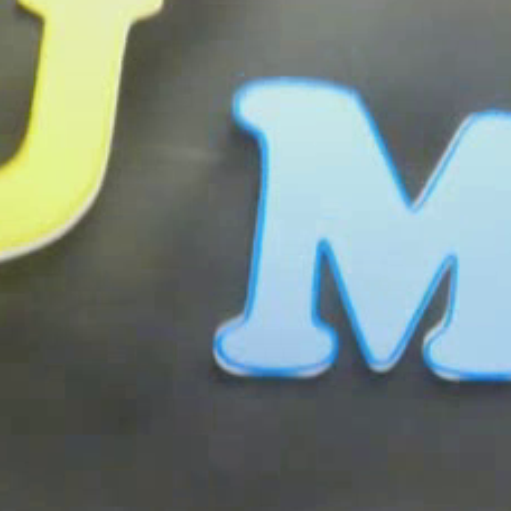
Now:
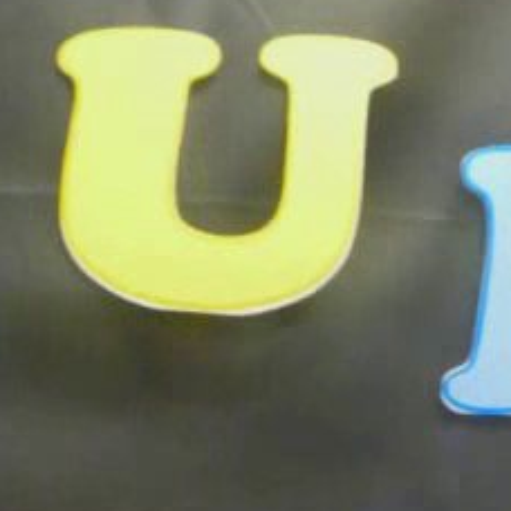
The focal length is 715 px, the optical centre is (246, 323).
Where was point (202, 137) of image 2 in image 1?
out of view
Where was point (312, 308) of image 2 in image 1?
[67, 257]
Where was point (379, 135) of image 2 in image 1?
[142, 69]
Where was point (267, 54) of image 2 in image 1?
out of view
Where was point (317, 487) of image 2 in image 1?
[73, 459]
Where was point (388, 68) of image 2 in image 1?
out of view
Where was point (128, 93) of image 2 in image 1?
out of view
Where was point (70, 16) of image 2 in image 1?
out of view
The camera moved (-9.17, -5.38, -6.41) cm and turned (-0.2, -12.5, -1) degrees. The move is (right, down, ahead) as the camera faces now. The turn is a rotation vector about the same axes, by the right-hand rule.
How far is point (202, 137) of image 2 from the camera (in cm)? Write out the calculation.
Same point in image 1: out of view, so can't triangulate
Estimated depth ~ 70.8 cm
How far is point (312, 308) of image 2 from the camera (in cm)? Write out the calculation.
Same point in image 1: (67, 257)
Lens distortion: too large to triangulate
Estimated depth ~ 70.0 cm
